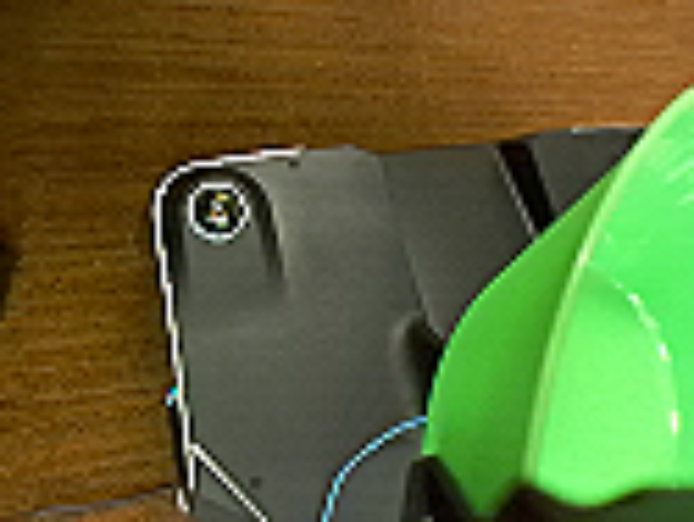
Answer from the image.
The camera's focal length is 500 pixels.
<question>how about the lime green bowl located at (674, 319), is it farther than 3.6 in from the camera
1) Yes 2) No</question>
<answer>1</answer>
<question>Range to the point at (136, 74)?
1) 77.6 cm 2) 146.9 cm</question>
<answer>1</answer>
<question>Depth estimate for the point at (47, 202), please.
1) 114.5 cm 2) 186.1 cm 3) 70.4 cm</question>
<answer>3</answer>
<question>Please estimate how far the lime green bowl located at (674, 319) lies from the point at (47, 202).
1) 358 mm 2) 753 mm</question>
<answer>2</answer>
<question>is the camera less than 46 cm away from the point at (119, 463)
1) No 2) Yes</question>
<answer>1</answer>
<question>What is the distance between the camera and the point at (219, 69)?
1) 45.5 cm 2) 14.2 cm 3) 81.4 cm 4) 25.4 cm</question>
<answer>3</answer>
